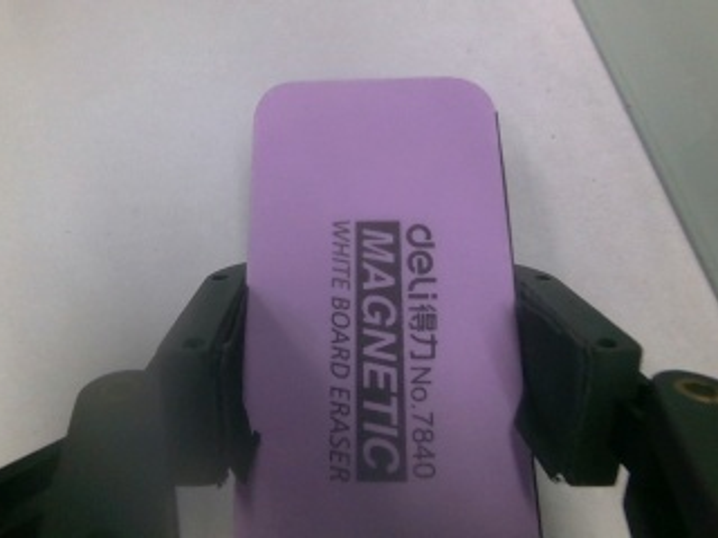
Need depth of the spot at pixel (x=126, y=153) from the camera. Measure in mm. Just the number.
132
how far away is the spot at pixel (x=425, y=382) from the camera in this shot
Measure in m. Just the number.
0.076
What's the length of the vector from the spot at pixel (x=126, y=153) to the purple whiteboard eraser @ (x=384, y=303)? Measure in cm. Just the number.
9.5
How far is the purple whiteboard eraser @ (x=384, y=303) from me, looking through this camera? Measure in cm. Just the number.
7.9
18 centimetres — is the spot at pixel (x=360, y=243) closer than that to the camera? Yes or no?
yes
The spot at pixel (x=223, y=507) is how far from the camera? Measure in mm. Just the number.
102
